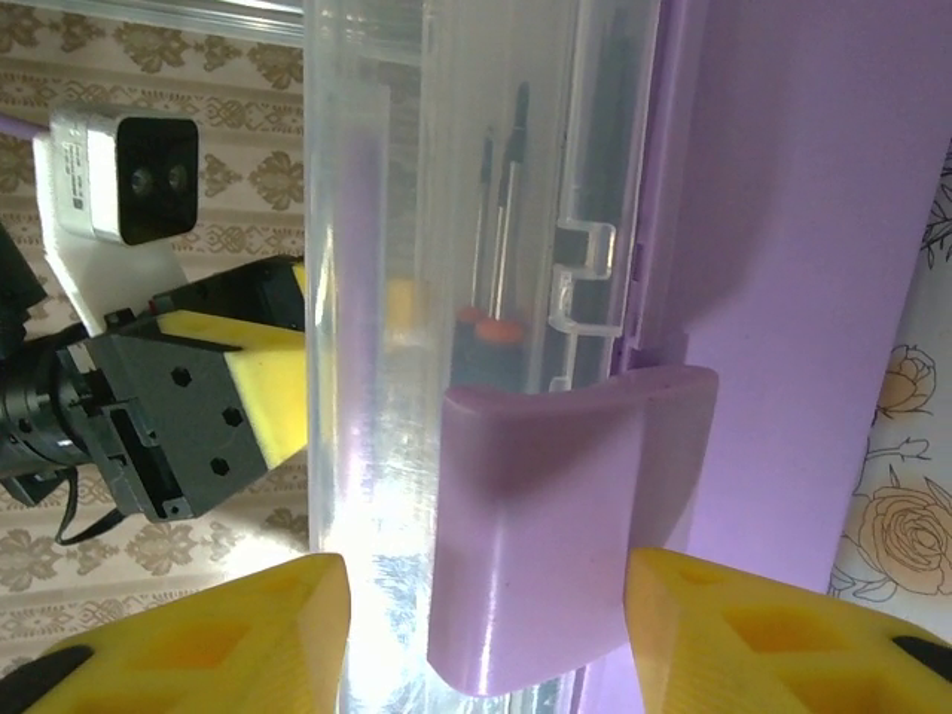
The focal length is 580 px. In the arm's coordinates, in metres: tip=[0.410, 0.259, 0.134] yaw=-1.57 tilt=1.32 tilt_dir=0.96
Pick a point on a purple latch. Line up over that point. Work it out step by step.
Purple latch: at (573, 521)
Going straight down, the gripper lands at: (487, 577)
Error right in the picture: about 0.011 m
Error up in the picture: about 0.010 m
Picture right, in the arm's axes = (cos(yaw), sin(yaw)) = (cos(-1.57), sin(-1.57)) = (0.001, -1.000)
Picture up, in the arm's axes = (-sin(yaw), cos(yaw)) = (1.000, 0.001)
Move = error right * picture right + error up * picture up = 0.011 * (0.001, -1.000) + 0.010 * (1.000, 0.001) = (0.010, -0.011) m
Target = tip + move = (0.410, 0.259) + (0.010, -0.011) = (0.420, 0.248) m
Distance to move = sqrt(0.010^2 + (-0.011)^2) = 0.015 m
Lined up before the move (within 0.02 m)? 0.015 < 0.02, so yes
